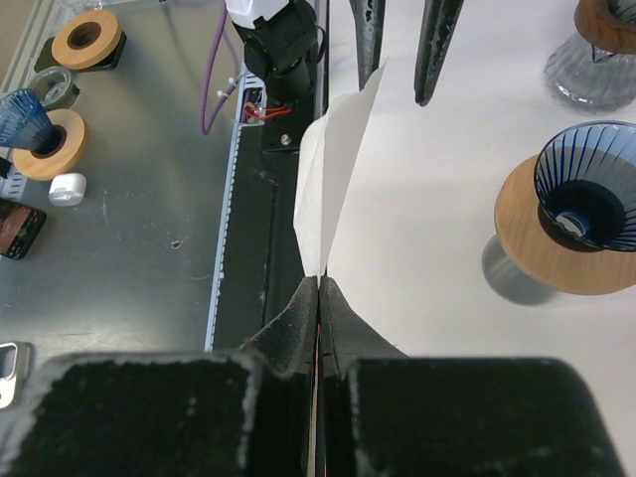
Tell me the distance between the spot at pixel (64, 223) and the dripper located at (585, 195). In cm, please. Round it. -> 64 cm.
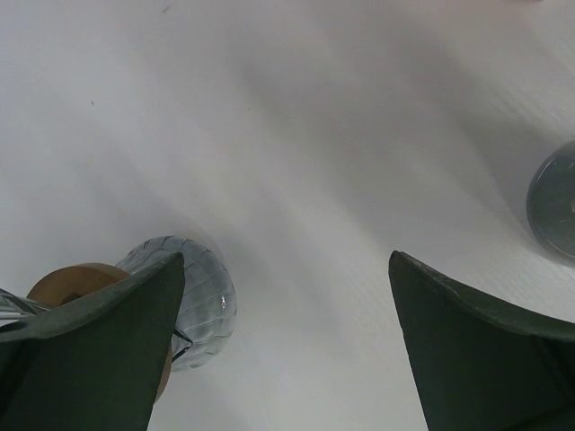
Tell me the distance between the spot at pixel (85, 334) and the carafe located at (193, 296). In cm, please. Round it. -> 17 cm.
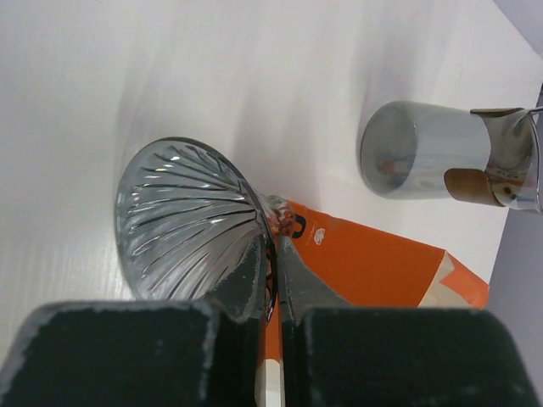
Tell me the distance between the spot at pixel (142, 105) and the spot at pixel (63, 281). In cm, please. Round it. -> 11 cm.
